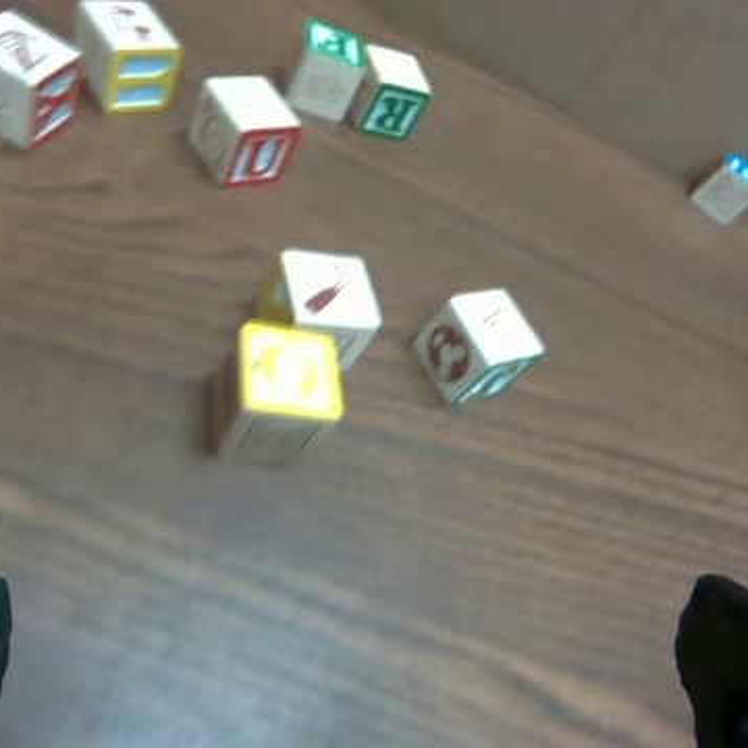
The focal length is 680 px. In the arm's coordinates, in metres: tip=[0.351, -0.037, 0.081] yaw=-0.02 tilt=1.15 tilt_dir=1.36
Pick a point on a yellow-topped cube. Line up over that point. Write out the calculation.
Yellow-topped cube: at (279, 408)
Spot straight below the gripper: (168, 728)
Gap right in the picture ≈ 0.012 m
Gap up in the picture ≈ 0.076 m
Picture right, in the arm's axes = (cos(yaw), sin(yaw)) = (cos(-0.02), sin(-0.02)) = (1.000, -0.020)
Picture up, in the arm's axes = (-sin(yaw), cos(yaw)) = (0.020, 1.000)
Move = gap right × picture right + gap up × picture up = 0.012 × (1.000, -0.020) + 0.076 × (0.020, 1.000) = (0.014, 0.076) m
Goal = tip + move = (0.351, -0.037) + (0.014, 0.076) = (0.365, 0.039) m
Distance to move = √(0.014² + 0.076²) = 0.077 m
Already lined up (within 0.02 m)? 0.077 ≥ 0.02, so no
